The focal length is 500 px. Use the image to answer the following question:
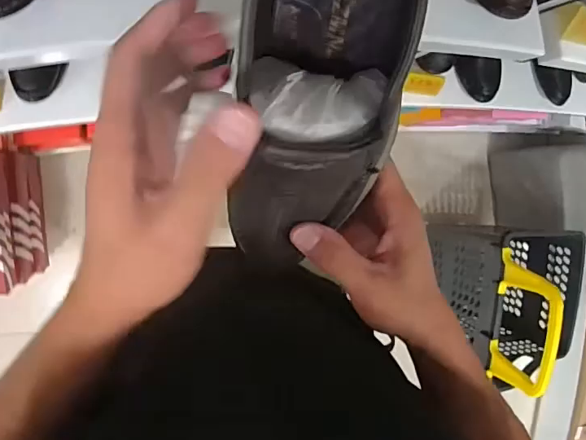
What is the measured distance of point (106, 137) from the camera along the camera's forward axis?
0.21 meters

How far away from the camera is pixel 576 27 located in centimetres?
40.4

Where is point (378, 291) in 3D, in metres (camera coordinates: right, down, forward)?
(0.054, 0.045, 0.311)

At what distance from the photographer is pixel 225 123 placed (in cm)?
18.5

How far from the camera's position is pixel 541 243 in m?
1.43

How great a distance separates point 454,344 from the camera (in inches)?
13.68

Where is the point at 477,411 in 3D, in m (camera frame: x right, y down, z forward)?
(0.155, 0.152, 0.366)

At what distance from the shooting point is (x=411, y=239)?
317mm

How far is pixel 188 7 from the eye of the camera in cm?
22.2

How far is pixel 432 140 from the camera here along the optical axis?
161.9cm

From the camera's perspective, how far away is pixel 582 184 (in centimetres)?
139.7

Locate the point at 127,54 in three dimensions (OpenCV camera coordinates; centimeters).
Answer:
(-7.3, -7.7, 21.0)
